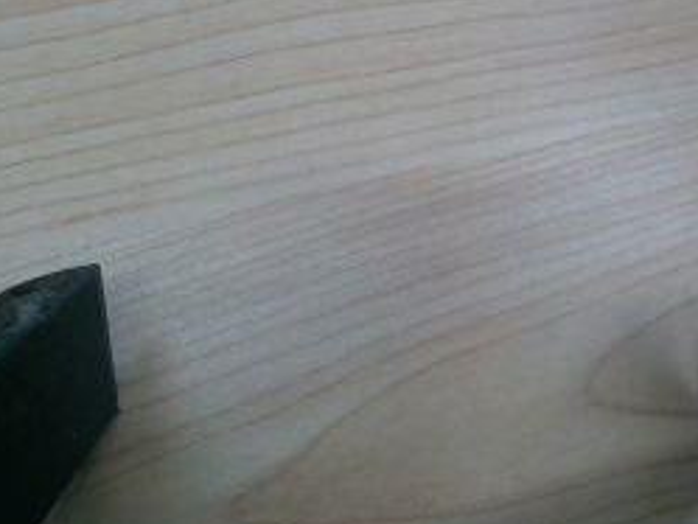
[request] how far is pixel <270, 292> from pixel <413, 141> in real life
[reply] 0.041 m
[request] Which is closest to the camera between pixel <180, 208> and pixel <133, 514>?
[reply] Pixel <133, 514>
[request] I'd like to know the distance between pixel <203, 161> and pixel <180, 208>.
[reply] 0.011 m
